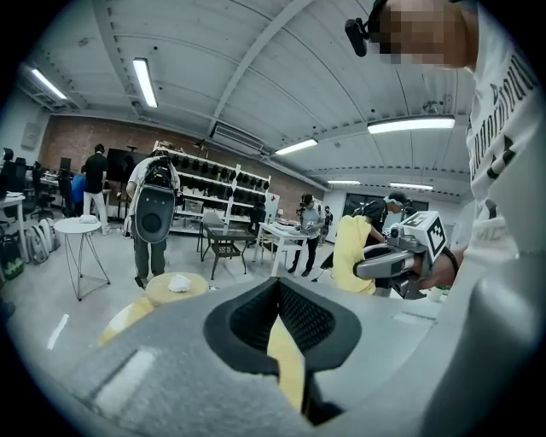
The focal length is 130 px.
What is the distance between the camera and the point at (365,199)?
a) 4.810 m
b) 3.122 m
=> a
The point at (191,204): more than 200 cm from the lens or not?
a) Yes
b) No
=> a
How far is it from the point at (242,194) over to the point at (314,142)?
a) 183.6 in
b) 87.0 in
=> b
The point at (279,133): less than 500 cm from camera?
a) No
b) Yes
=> b
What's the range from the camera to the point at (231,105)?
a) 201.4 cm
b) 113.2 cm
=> a
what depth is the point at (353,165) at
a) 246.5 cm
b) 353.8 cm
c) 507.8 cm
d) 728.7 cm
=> b
